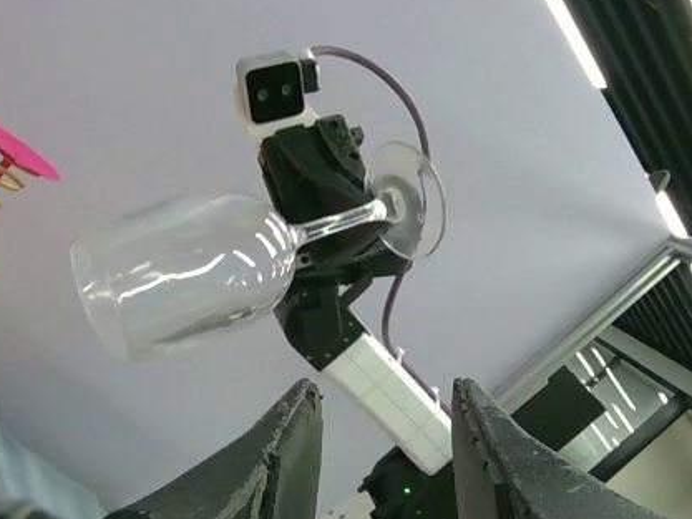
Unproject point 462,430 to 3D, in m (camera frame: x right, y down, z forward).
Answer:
(0.022, 0.033, 0.121)

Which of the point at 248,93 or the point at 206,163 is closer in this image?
the point at 248,93

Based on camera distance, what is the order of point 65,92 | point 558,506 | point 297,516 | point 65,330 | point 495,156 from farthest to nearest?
point 495,156
point 65,330
point 65,92
point 297,516
point 558,506

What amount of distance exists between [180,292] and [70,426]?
27.80 inches

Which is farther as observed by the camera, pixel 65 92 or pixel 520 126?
pixel 520 126

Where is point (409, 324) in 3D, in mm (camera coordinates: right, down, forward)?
(95, 97, 963)

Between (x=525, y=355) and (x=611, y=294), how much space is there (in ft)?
0.57

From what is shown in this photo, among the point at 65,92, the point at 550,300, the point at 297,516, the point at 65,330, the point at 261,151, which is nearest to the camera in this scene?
the point at 297,516

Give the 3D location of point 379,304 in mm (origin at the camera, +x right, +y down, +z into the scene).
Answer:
(48, 65, 935)

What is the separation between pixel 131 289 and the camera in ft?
0.91

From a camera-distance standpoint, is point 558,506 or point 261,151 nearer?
point 558,506

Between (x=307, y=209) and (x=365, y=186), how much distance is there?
48mm

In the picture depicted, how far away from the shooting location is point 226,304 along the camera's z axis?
11.60 inches

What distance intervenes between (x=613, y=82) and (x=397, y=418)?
3086mm

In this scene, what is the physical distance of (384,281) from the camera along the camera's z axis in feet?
3.04

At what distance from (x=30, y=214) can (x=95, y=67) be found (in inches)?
7.52

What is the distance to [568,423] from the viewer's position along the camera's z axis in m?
1.17

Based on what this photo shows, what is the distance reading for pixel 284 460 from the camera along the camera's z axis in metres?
0.09

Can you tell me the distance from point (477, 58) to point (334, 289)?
466 millimetres

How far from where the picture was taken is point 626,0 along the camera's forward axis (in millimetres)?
2710

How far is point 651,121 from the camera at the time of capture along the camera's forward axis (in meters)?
3.14

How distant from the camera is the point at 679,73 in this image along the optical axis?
2.71 meters

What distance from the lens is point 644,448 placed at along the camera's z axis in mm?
4502
